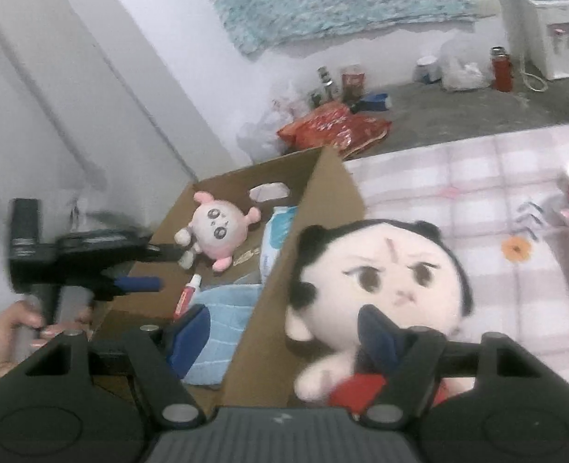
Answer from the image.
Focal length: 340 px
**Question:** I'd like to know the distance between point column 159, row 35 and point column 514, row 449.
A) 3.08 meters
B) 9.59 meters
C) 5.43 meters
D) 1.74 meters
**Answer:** D

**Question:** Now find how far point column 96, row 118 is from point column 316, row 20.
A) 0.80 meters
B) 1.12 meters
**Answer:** B

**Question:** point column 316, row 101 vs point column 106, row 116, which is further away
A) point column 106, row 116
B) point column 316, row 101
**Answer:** B

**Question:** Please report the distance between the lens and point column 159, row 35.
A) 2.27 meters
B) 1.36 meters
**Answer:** B

